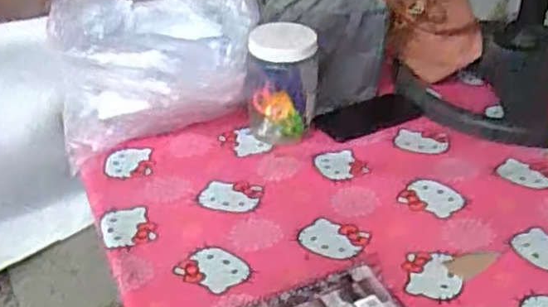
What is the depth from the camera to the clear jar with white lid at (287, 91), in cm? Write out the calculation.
Edges: (283, 21), (280, 144)
Physical size parallel to the image plane ≈ 18.2 cm
Apparent size = √((283 − 280)² + (144 − 21)²) = 123 px
Focal length ≈ 660 px
Distance = focal length × physical size / apparent size = 660 × 18.2 / 123 = 97.7 cm
